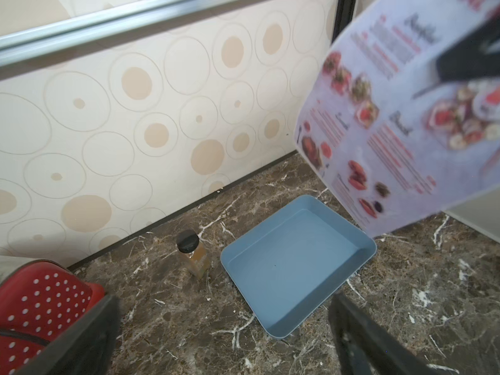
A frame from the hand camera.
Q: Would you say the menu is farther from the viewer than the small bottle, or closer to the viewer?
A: Closer
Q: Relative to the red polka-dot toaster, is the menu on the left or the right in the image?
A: Right
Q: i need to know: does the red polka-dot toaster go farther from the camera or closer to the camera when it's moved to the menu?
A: Closer
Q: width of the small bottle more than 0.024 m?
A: Yep
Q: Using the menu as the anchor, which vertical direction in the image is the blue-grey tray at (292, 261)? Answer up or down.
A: Down
